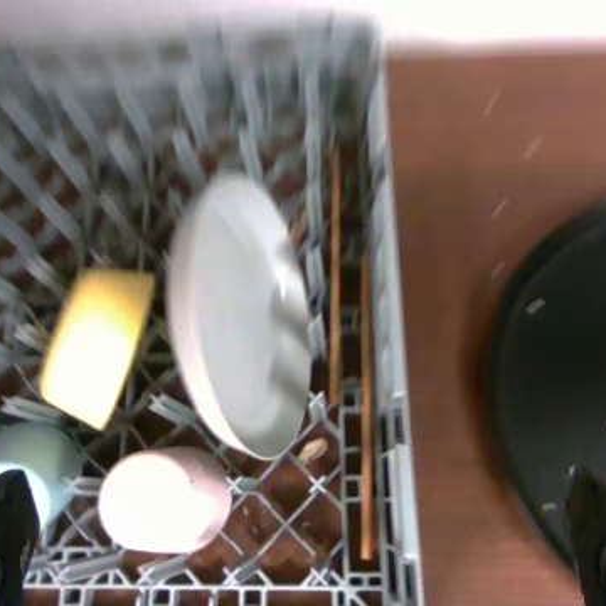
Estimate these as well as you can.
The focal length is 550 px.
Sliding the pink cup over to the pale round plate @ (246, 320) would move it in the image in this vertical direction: up.
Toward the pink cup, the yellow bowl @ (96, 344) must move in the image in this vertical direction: down.
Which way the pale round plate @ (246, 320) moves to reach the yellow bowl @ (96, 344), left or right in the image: left.
